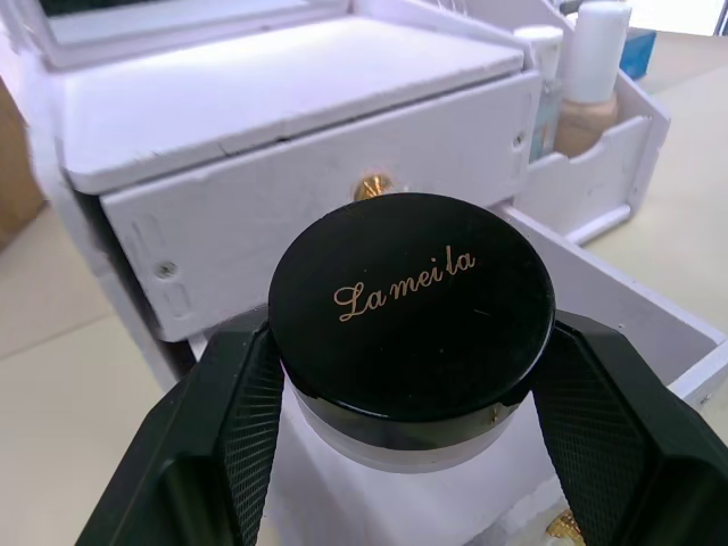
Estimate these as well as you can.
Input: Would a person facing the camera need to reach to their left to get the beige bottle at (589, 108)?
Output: Yes.
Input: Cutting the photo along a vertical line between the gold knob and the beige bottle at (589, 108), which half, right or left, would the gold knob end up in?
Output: Left.
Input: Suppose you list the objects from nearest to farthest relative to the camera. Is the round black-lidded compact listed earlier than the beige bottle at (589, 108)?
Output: Yes.
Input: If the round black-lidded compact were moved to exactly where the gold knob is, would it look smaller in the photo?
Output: Yes.
